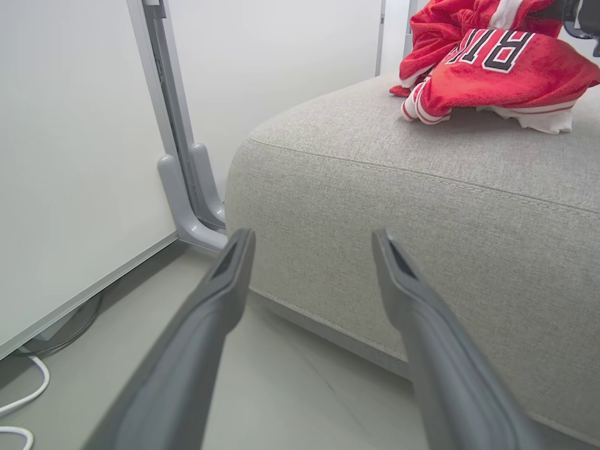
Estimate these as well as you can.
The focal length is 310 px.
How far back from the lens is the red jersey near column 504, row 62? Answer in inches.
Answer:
That's 9.8 inches.
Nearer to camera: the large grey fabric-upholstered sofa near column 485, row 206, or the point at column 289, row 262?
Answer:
The large grey fabric-upholstered sofa near column 485, row 206.
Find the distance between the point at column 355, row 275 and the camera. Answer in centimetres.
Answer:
Estimated at 32.4 centimetres.
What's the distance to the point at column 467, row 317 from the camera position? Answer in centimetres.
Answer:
Depth: 27.0 centimetres.
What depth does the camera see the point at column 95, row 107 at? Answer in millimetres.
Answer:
466 millimetres from the camera.
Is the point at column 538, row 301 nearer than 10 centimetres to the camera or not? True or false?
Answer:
false
